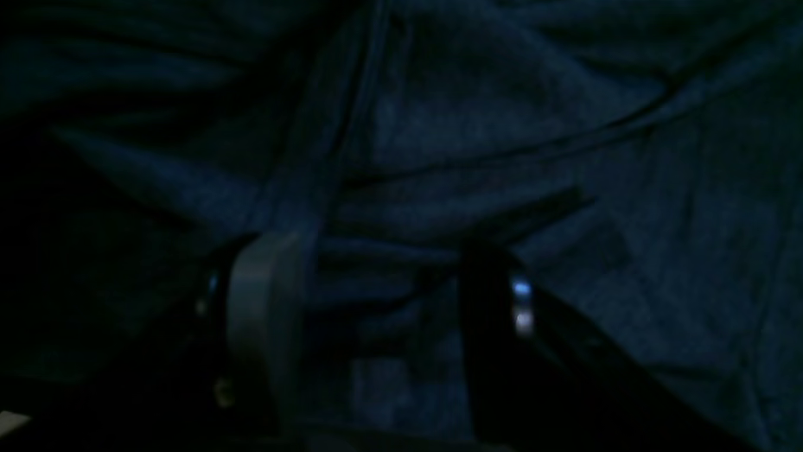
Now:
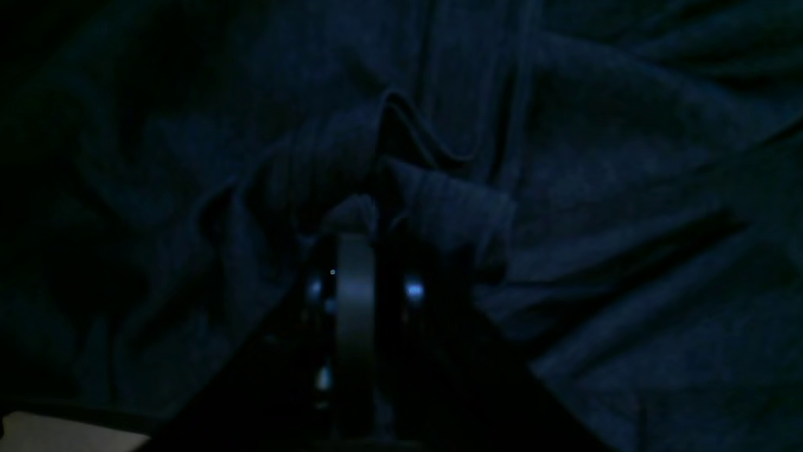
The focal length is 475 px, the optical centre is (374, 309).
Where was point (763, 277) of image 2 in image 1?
[606, 257]
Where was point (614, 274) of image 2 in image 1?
[475, 237]
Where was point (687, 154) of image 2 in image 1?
[548, 125]
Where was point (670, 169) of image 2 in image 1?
[532, 138]
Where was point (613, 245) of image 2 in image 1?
[476, 207]
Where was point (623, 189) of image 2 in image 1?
[489, 150]
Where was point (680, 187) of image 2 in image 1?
[540, 157]
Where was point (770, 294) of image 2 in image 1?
[611, 274]
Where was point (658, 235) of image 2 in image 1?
[518, 202]
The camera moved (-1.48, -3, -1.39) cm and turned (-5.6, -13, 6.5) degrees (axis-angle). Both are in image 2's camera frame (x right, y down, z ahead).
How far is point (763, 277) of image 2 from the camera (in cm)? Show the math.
Match in image 1: (606, 257)
Lens distortion: small
Without the rotation = (606, 257) rotated by (5.6, 13, -6.5) degrees = (754, 160)
Parallax in y = 160 - 277 = -117 px
Pixels from centre = 160 - 309 = -149 px
Depth = (focal length × move down - pixels from centre × move ahead) / parallax = (475 × (-3) - (-149) × (-1.39)) / (-117) = (-1425 - 207.11) / (-117) = -1632.11 / (-117) = 13.9 cm
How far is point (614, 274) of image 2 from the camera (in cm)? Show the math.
Match in image 1: (475, 237)
Lens distortion: small
Without the rotation = (475, 237) rotated by (5.6, 13, -6.5) degrees = (586, 162)
Parallax in y = 162 - 274 = -112 px
Pixels from centre = 162 - 309 = -147 px
Depth = (focal length × move down - pixels from centre × move ahead) / parallax = (475 × (-3) - (-147) × (-1.39)) / (-112) = (-1425 - 204.33) / (-112) = -1629.33 / (-112) = 14.5 cm
